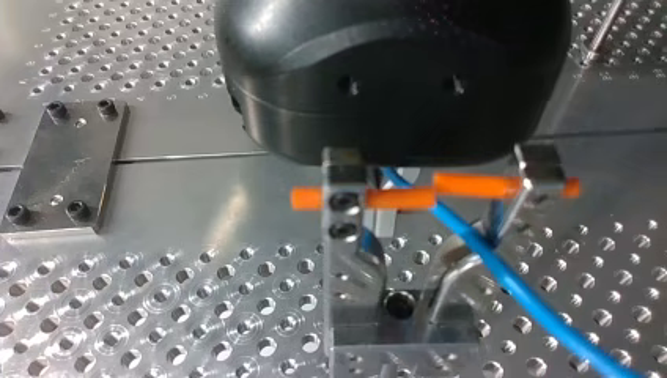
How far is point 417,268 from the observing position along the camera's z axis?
24.5cm

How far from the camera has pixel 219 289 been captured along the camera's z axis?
23.6 centimetres

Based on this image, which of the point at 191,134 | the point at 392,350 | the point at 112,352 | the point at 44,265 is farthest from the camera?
the point at 191,134

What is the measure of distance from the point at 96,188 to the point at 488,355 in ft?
0.73

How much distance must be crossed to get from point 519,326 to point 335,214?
0.19 m

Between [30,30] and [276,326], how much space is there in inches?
12.11

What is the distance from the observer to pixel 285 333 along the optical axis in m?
0.22

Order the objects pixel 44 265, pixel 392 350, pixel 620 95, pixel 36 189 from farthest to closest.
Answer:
1. pixel 620 95
2. pixel 36 189
3. pixel 44 265
4. pixel 392 350

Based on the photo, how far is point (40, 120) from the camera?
29.6cm

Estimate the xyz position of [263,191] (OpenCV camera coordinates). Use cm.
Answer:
(-4.3, -0.7, 27.3)

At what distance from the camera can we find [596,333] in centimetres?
22.5

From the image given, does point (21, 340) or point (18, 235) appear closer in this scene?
point (21, 340)

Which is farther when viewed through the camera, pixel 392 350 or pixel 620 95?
pixel 620 95

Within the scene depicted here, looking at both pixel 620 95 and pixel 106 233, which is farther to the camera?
pixel 620 95

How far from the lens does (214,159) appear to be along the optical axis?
0.939 feet

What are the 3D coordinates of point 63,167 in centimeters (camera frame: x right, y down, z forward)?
(-15.8, -2.1, 27.5)

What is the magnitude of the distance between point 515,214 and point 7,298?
251 millimetres

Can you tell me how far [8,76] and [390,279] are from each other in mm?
296

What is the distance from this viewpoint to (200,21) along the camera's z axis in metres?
0.37

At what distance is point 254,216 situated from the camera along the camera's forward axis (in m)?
0.26

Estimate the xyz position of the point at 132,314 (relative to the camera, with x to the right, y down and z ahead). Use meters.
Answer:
(-0.098, 0.052, 0.228)

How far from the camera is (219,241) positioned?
252 mm

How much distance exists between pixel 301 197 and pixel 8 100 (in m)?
0.33
